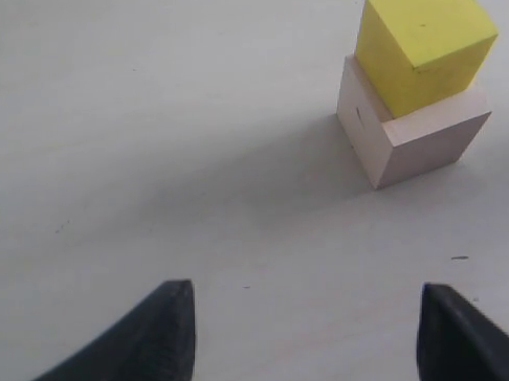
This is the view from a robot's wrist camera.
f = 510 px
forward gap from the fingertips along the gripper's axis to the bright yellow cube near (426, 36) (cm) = 22
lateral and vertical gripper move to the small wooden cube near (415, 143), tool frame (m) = 0.07 right and 0.03 down
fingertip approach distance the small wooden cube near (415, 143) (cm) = 24
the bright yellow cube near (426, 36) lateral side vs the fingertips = right
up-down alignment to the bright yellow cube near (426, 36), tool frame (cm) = 5 up
